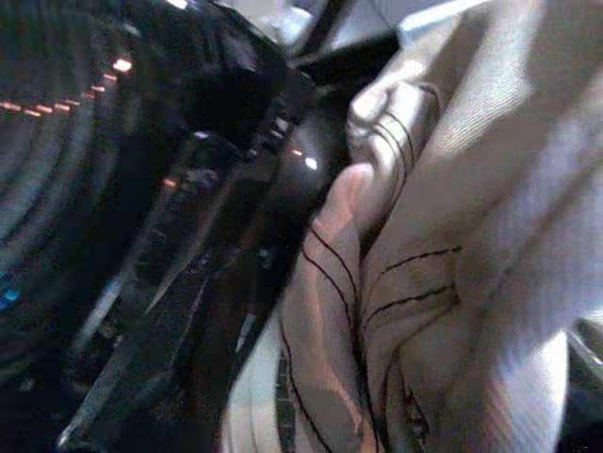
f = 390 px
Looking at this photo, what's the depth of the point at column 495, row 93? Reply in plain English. About 8.8 cm.
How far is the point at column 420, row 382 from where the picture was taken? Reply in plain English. Looks like 6.8 cm.
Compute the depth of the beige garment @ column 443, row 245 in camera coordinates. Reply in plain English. About 7.8 cm.
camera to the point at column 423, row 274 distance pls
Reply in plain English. Depth: 7.7 cm.
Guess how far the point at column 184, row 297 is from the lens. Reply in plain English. About 7.5 cm.
